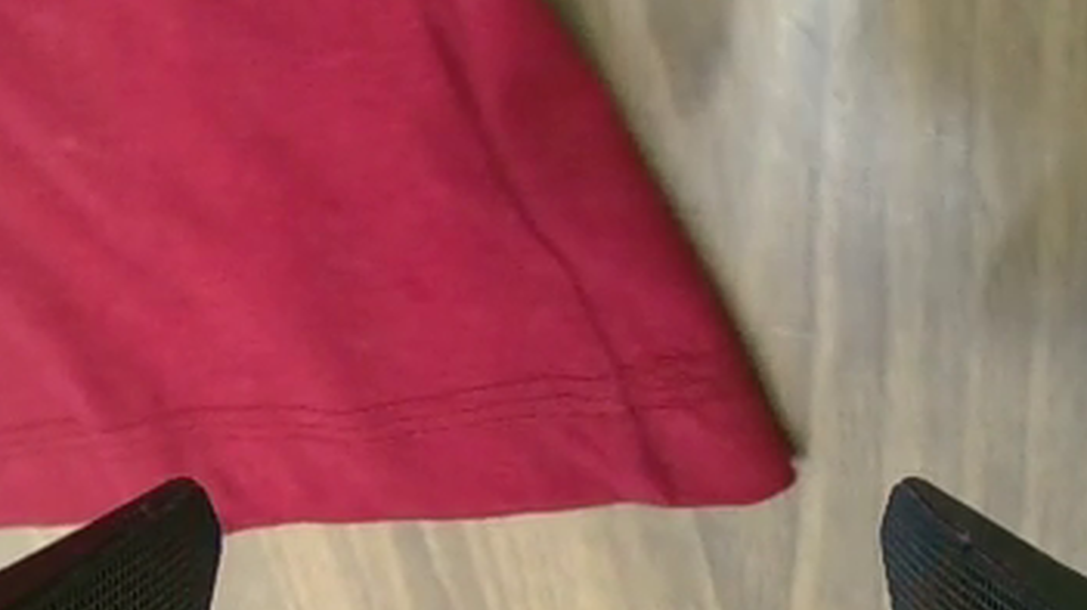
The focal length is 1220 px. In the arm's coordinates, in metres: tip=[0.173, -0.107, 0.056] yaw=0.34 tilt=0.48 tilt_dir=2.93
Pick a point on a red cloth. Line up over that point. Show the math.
Red cloth: at (100, 116)
Where the gripper would land: (666, 317)
Error right in the picture ≈ -0.103 m
Error up in the picture ≈ 0.013 m
Picture right, in the arm's axes = (cos(yaw), sin(yaw)) = (cos(0.34), sin(0.34)) = (0.943, 0.333)
Picture up, in the arm's axes = (-sin(yaw), cos(yaw)) = (-0.333, 0.943)
Move = error right × picture right + error up × picture up = -0.103 × (0.943, 0.333) + 0.013 × (-0.333, 0.943) = (-0.101, -0.022) m
Goal = tip + move = (0.173, -0.107) + (-0.101, -0.022) = (0.072, -0.129) m
Length of the move = √((-0.101)² + (-0.022)²) = 0.103 m
Lined up already (within 0.02 m)? 0.103 ≥ 0.02, so no
